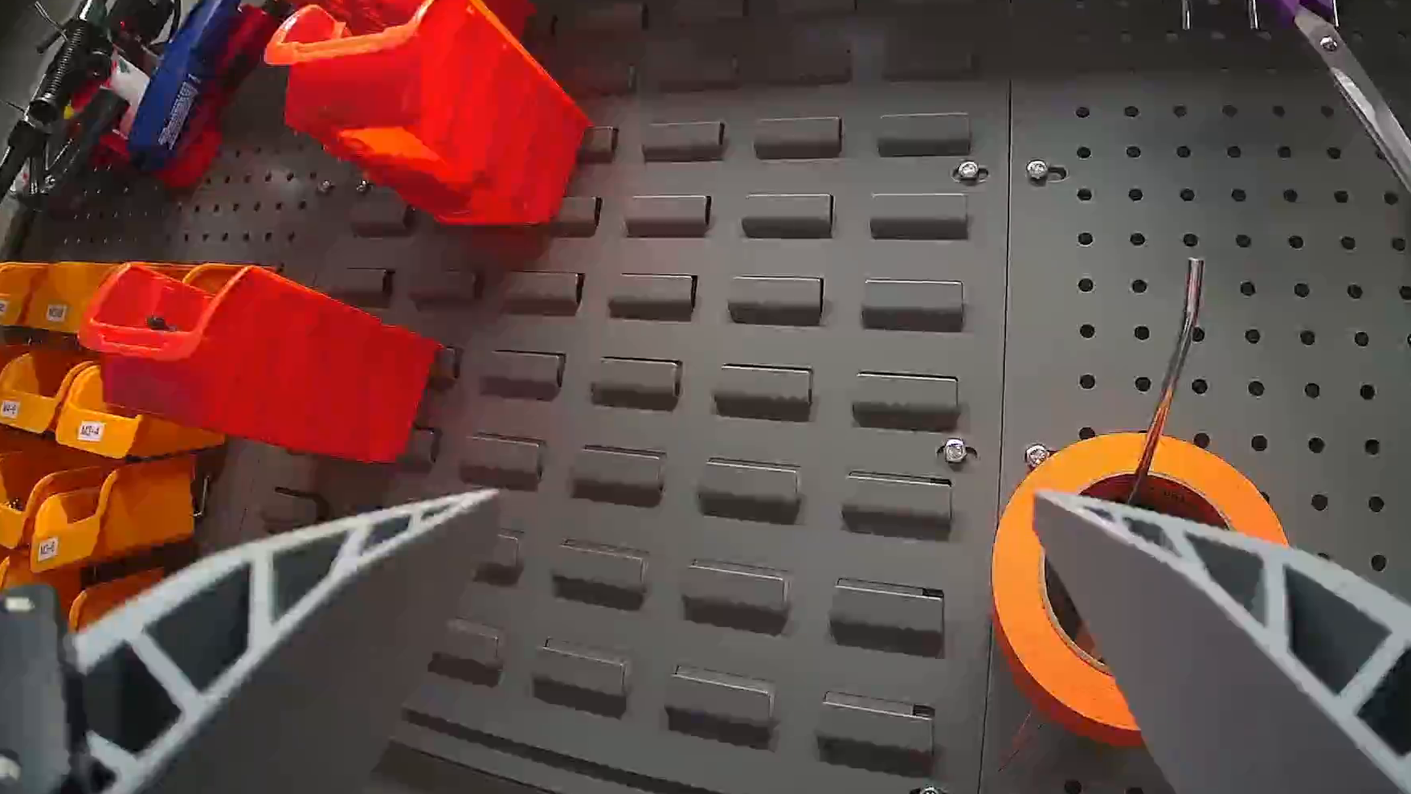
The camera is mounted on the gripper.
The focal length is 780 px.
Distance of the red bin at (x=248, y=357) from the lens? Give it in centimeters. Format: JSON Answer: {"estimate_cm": 33.7}
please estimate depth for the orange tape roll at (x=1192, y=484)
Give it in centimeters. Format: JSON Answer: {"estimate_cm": 29.6}
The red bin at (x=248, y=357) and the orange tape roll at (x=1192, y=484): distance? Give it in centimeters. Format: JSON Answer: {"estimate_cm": 41.0}
